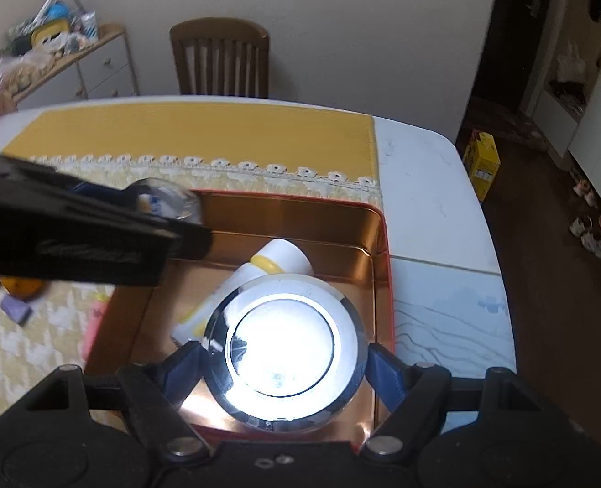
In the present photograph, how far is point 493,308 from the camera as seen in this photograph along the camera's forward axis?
0.284 meters

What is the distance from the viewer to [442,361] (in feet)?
0.815

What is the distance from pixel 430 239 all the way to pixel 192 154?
0.304m

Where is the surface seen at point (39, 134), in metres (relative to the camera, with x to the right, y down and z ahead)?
(-0.490, -0.220, 0.481)

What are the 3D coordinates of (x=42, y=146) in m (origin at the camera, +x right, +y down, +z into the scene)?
(-0.449, -0.183, 0.453)

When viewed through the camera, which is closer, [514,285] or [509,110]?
[514,285]

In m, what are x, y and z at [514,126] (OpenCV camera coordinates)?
(1.685, -0.952, 2.177)

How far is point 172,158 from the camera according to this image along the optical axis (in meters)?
0.405

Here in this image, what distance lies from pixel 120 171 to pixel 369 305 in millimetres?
346

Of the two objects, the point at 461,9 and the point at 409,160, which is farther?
the point at 461,9

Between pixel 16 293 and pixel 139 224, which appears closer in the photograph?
pixel 139 224

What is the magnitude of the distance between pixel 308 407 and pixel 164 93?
141.4 cm

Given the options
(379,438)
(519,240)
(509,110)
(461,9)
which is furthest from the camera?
(509,110)

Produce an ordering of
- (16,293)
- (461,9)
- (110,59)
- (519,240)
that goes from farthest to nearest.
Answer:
(519,240)
(110,59)
(461,9)
(16,293)

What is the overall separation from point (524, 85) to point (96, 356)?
3.250 m

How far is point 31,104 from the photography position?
0.656m

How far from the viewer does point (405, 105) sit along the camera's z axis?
114.8 centimetres

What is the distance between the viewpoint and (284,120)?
47.1 centimetres

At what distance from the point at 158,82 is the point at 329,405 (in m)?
1.410

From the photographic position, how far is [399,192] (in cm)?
38.0

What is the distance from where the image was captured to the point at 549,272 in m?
1.287

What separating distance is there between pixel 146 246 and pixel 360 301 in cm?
20.9

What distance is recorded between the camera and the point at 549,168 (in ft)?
6.290
